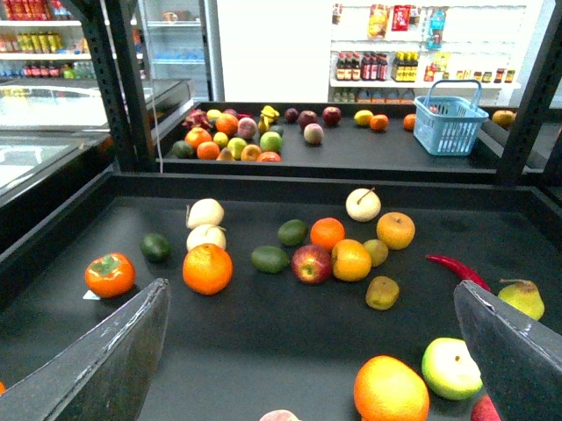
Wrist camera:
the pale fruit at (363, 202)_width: 3.4 in
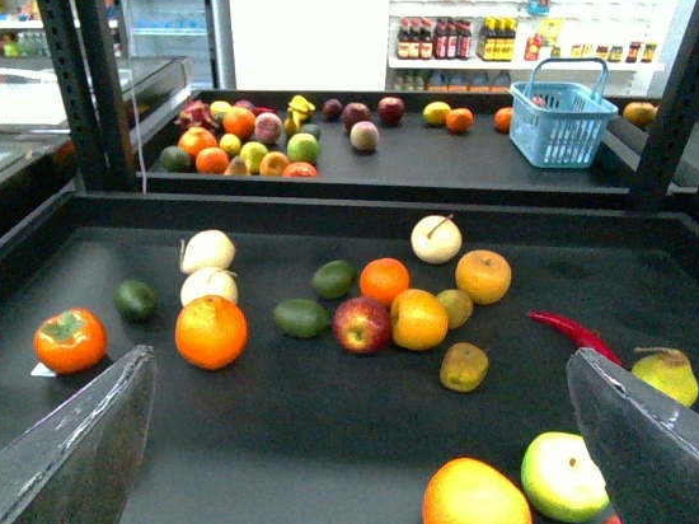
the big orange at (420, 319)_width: 3.0 in
